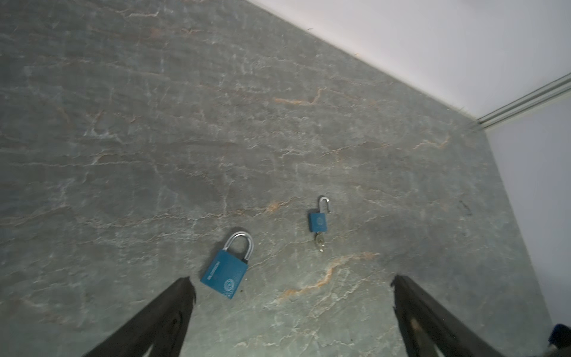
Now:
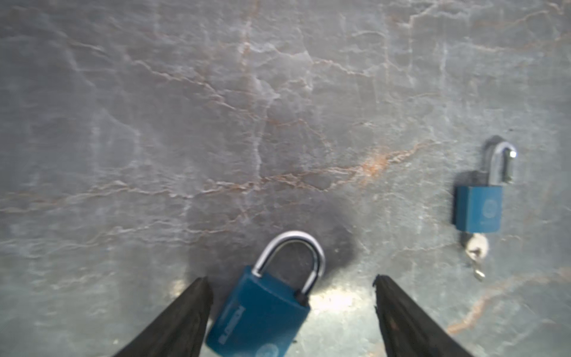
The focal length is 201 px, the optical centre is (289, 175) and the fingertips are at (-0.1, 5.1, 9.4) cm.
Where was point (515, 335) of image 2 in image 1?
[351, 287]
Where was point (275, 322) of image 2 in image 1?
[233, 269]
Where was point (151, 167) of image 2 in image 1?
[180, 207]
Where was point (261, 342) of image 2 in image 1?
[226, 278]
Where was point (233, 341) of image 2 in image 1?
[214, 277]
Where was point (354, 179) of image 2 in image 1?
[265, 212]
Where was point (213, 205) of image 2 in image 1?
[205, 223]
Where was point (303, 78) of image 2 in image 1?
[243, 174]
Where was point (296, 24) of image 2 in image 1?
[240, 157]
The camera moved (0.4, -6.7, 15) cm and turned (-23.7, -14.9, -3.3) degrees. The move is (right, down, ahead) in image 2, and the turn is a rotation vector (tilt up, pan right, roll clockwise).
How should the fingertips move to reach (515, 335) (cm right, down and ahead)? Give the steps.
Same point in image 1: (351, 287)
Lens distortion: small
Without the rotation = (351, 287) rotated by (23.7, 14.9, 3.3) degrees = (397, 205)
Disparity in y = 205 - 335 = -130 px
Pixels from centre = 205 - 175 = 30 px
Depth = (focal length * move down - pixels from centre * move ahead) / disparity = (201 * (-6.7) - 30 * 15) / (-130) = (-1346.7 - 450) / (-130) = -1796.7 / (-130) = 13.8 cm
Right of the camera ≈ 15.6 cm
Down from the camera ≈ 10.3 cm
From the fingertips = (right, down, depth) - fingertips = (15.6, 10.3, 13.8) - (-0.1, 5.1, 9.4) = (15.7, 5.2, 4.4) cm
Between the fingers? no
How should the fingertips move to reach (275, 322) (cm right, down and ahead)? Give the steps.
Same point in image 1: (233, 269)
Lens distortion: small
Without the rotation = (233, 269) rotated by (23.7, 14.9, 3.3) degrees = (287, 176)
Disparity in y = 176 - 322 = -146 px
Pixels from centre = 176 - 175 = 1 px
Depth = (focal length * move down - pixels from centre * move ahead) / disparity = (201 * (-6.7) - 1 * 15) / (-146) = (-1346.7 - 15) / (-146) = -1361.7 / (-146) = 9.3 cm
Right of the camera ≈ -0.6 cm
Down from the camera ≈ 6.4 cm
From the fingertips = (right, down, depth) - fingertips = (-0.6, 6.4, 9.3) - (-0.1, 5.1, 9.4) = (-0.5, 1.3, -0.1) cm
Between the fingers? maybe
